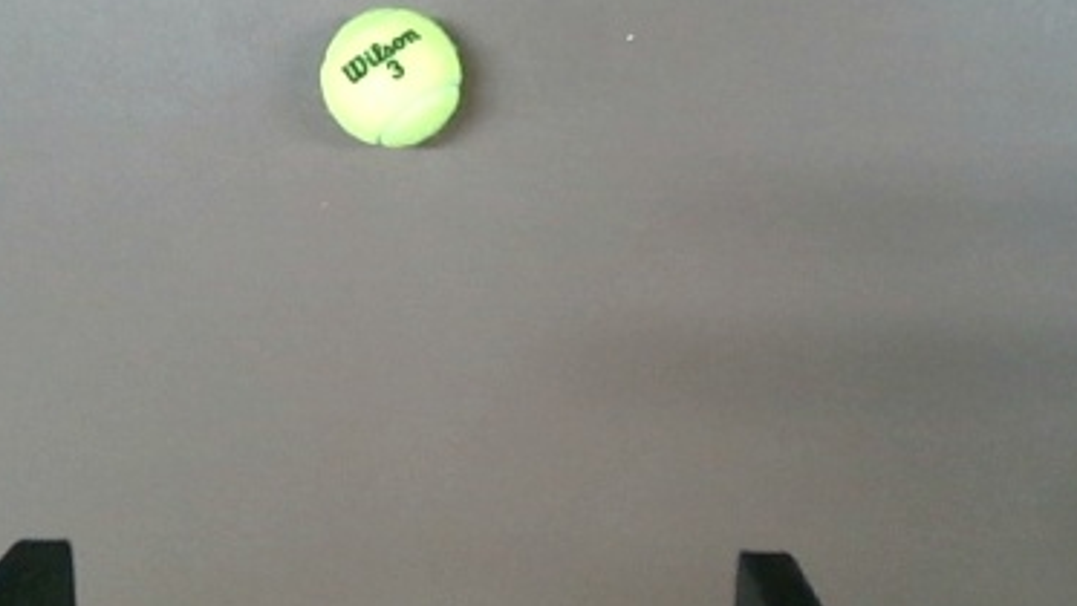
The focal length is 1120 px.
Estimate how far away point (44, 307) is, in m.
0.612
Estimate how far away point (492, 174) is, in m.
0.591
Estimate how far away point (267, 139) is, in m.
0.596
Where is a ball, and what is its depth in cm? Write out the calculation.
Location: (394, 62)
Opposite edges: (321, 77), (460, 77)
Apparent size = 460 - 321 = 139 px
Actual size ~ 6.6 cm
Depth = focal length * actual size / apparent size = 1120 * 6.6 / 139 = 53.2 cm
